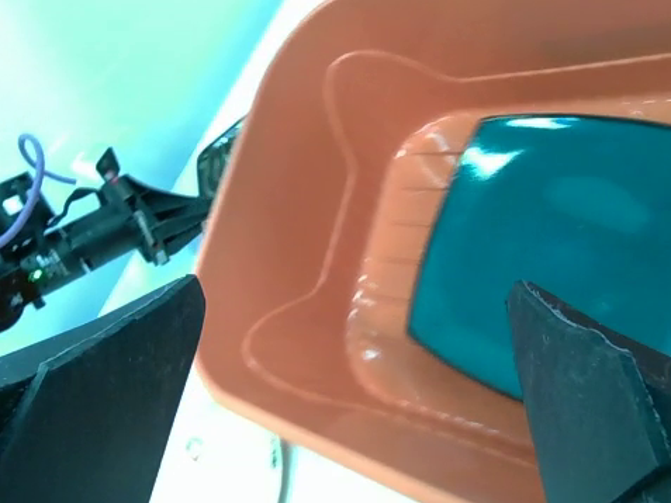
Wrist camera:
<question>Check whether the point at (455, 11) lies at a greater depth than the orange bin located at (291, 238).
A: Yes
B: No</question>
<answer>B</answer>
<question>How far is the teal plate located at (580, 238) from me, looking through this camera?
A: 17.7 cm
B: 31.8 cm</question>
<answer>B</answer>
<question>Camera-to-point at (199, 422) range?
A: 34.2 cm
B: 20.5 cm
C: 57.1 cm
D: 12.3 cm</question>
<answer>C</answer>
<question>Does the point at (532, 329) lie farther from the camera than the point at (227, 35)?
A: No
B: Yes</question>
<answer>A</answer>
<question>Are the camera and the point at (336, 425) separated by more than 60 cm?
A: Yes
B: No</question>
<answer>B</answer>
